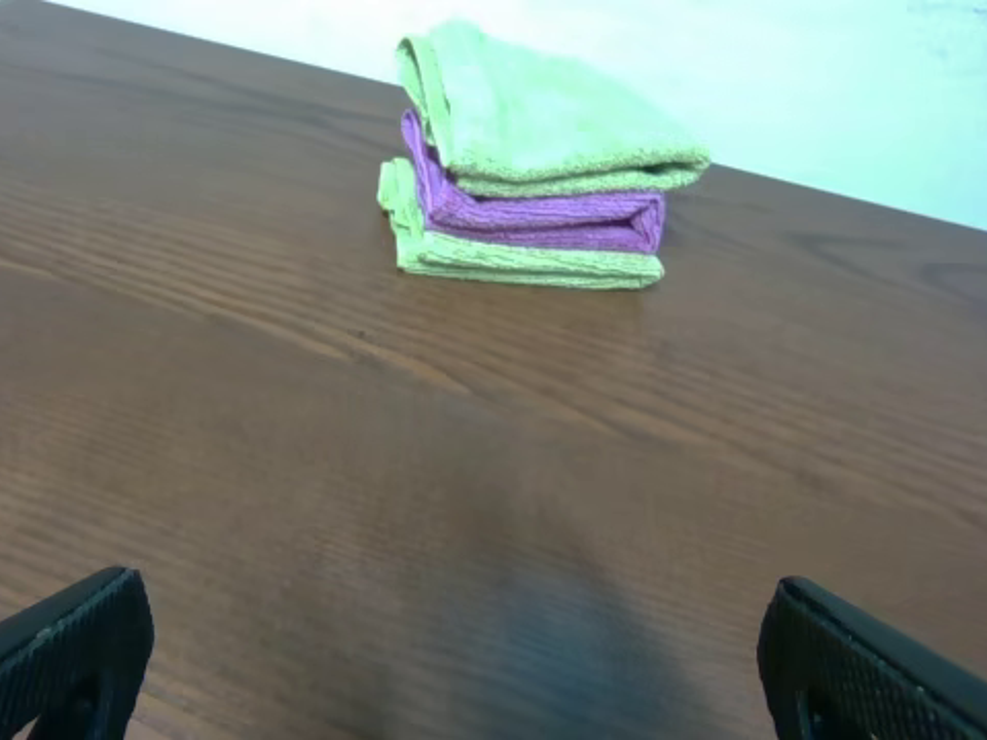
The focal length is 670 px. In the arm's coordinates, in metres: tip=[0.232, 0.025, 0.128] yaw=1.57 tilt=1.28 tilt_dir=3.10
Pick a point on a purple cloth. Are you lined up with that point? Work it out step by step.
Purple cloth: at (613, 223)
Where the gripper would land if lowered vertically: below the picture
Offset right in the picture ≈ 0.106 m
Offset up in the picture ≈ 0.288 m
Picture right, in the arm's axes = (cos(yaw), sin(yaw)) = (cos(1.57), sin(1.57)) = (0.001, 1.000)
Picture up, in the arm's axes = (-sin(yaw), cos(yaw)) = (-1.000, 0.001)
Move = offset right · picture right + offset up · picture up = 0.106 · (0.001, 1.000) + 0.288 · (-1.000, 0.001) = (-0.288, 0.106) m
New position = tip + move = (0.232, 0.025) + (-0.288, 0.106) = (-0.056, 0.131) m
Length of the move = √((-0.288)² + 0.106²) = 0.307 m
Lined up (within 0.02 m)? 0.307 ≥ 0.02, so no
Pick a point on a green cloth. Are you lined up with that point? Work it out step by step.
Green cloth: at (539, 130)
Where the gripper would land if lowered vertically: below the picture
Offset right in the picture ≈ 0.053 m
Offset up in the picture ≈ 0.297 m
Picture right, in the arm's axes = (cos(yaw), sin(yaw)) = (cos(1.57), sin(1.57)) = (0.001, 1.000)
Picture up, in the arm's axes = (-sin(yaw), cos(yaw)) = (-1.000, 0.001)
Move = offset right · picture right + offset up · picture up = 0.053 · (0.001, 1.000) + 0.297 · (-1.000, 0.001) = (-0.297, 0.053) m
New position = tip + move = (0.232, 0.025) + (-0.297, 0.053) = (-0.065, 0.078) m
Length of the move = √((-0.297)² + 0.053²) = 0.302 m
Lined up (within 0.02 m)? 0.302 ≥ 0.02, so no
